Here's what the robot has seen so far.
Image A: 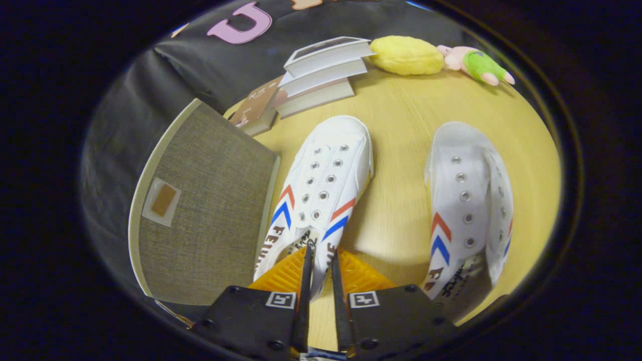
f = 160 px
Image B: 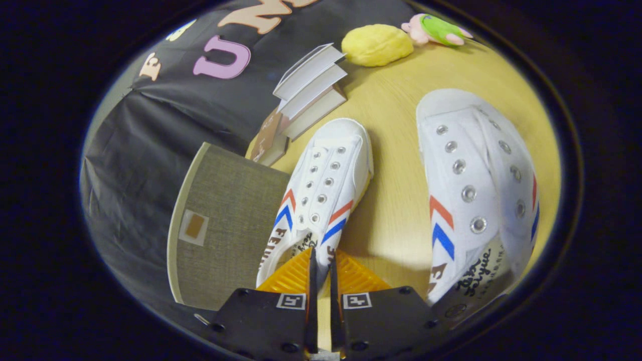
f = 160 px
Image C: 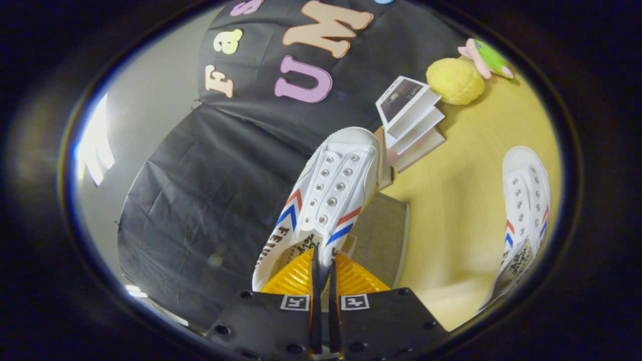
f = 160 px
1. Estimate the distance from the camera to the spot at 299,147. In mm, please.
about 1149 mm
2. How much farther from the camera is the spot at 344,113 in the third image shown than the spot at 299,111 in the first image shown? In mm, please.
546 mm
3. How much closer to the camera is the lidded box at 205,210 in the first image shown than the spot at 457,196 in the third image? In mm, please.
86 mm
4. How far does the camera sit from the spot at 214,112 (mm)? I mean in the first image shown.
about 147 mm
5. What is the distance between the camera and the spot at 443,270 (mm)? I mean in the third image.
about 176 mm
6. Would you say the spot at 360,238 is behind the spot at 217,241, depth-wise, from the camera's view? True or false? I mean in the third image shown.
false
